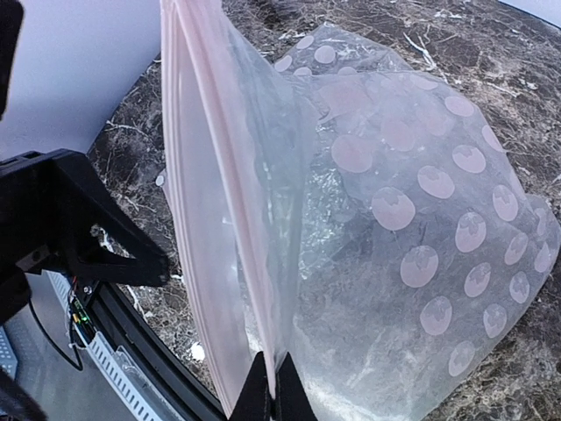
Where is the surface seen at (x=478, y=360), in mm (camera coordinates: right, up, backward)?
(196, -142, -215)

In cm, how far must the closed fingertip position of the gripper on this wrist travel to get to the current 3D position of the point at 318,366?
20.8

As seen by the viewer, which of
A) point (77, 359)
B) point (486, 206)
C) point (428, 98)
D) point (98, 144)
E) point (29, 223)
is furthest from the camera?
point (98, 144)

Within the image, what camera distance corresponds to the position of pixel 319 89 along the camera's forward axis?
34.0cm

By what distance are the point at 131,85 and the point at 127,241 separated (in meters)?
0.617

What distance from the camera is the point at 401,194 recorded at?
11.39 inches

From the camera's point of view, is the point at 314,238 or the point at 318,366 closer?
the point at 318,366

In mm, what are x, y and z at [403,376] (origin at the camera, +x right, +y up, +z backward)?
(125, -158, -238)

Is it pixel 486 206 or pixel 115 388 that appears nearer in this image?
pixel 486 206

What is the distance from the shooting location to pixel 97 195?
11.4cm

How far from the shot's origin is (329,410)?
25.0 centimetres

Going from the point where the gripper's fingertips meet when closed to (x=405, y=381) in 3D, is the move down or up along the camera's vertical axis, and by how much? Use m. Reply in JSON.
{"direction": "down", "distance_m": 0.111}

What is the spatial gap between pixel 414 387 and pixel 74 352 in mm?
492

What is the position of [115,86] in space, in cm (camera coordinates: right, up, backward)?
(-34.5, 27.3, -55.9)

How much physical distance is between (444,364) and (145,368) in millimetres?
356

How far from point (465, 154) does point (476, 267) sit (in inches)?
4.80

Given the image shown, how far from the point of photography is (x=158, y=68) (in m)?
0.528

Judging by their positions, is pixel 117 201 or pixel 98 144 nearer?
pixel 117 201

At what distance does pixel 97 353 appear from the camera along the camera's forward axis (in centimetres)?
37.2

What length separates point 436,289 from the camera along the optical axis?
0.829ft

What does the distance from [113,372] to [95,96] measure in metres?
0.534

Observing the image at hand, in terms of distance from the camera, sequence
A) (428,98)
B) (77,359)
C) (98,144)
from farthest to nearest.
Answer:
1. (98,144)
2. (77,359)
3. (428,98)

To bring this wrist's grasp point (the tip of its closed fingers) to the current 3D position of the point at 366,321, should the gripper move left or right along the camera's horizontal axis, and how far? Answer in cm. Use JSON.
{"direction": "right", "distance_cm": 9.1}

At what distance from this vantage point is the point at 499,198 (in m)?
0.251

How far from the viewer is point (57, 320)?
42.7 centimetres

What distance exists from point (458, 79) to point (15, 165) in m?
0.429

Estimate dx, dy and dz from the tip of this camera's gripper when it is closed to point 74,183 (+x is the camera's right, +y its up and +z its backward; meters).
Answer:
(-0.086, 0.064, -0.017)
